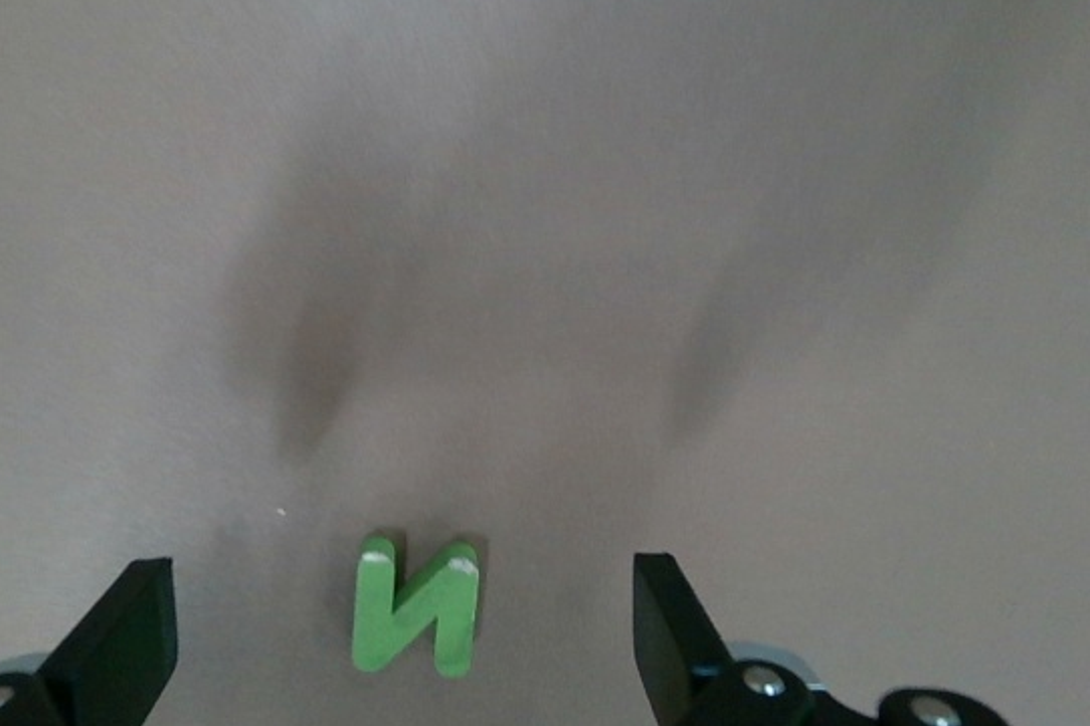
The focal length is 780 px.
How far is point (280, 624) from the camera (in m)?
0.20
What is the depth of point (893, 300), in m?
0.19
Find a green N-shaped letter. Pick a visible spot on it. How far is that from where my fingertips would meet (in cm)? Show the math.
Where the fingertips would meet: at (403, 570), depth ~ 16.4 cm
Green N-shaped letter: at (413, 604), depth ~ 19.2 cm
Ahead = object depth - fingertip depth = 19.2 - 16.4 = 2.8 cm
Right of the fingertips ~ 0.1 cm
Down from the fingertips ~ 1.9 cm
Distance = sqrt(ahead**2 + right**2 + down**2) = sqrt(2.8**2 + 0.1**2 + 1.9**2) = 3.4 cm
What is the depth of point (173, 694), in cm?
20.3
